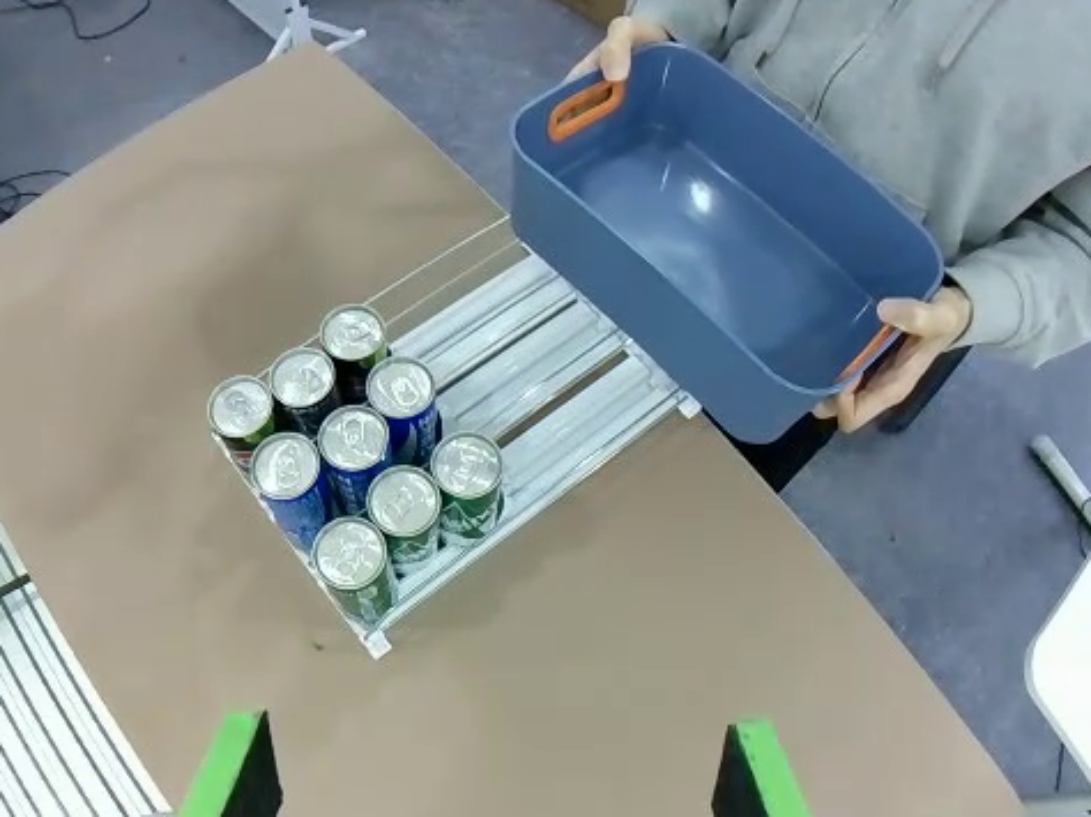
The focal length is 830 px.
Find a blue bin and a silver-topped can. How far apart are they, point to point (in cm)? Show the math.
Blue bin: at (691, 208), depth ≈ 61.6 cm
Silver-topped can: at (353, 433), depth ≈ 59.1 cm
Gap in the image plane ≈ 31.9 cm
Depth gap = 61.6 - 59.1 = 2.5 cm
Total distance = sqrt(gap in the image plane^2 + depth gap^2) = sqrt(31.9^2 + 2.5^2) = 32.0 cm
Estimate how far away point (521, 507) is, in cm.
72.1
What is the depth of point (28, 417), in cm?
74.2
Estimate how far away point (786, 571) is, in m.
0.717
